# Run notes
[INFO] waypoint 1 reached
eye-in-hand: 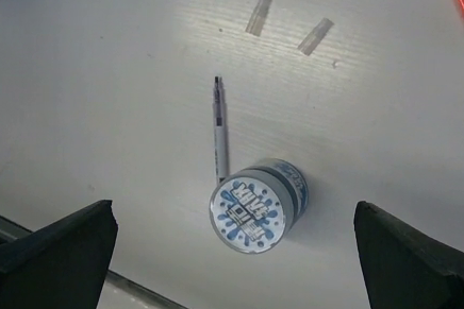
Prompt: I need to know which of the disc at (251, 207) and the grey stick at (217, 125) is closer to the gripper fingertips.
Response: the disc

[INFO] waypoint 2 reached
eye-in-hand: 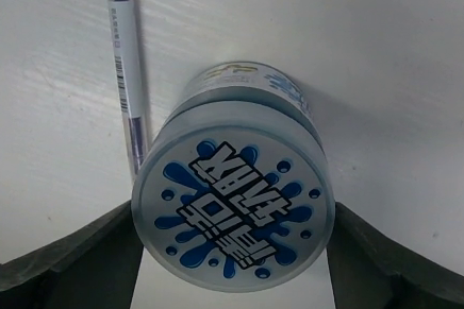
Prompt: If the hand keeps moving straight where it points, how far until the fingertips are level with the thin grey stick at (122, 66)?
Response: 6 centimeters

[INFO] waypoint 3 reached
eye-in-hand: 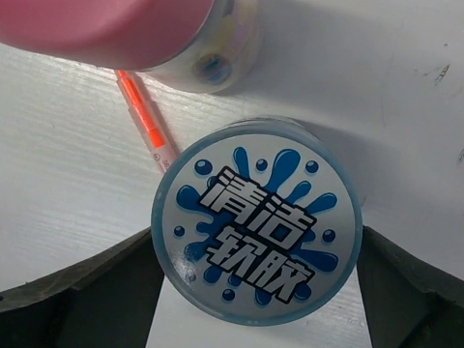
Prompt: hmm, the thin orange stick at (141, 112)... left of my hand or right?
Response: left

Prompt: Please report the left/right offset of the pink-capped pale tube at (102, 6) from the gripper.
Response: left 2 centimeters

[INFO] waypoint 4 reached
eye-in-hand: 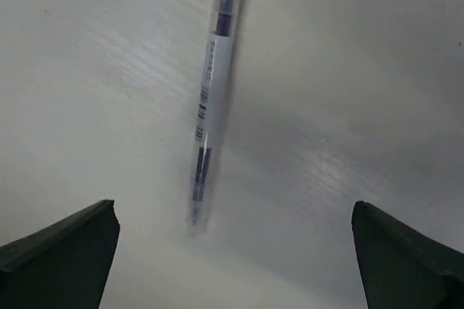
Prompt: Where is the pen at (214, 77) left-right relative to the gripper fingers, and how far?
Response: left 1 centimeter

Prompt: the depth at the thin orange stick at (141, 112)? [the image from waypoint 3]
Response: 17 centimeters

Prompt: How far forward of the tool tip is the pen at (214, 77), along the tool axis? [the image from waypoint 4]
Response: 6 centimeters

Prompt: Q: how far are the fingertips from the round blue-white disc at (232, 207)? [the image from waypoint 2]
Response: 2 centimeters

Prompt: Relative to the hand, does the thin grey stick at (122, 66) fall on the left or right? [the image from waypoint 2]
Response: left

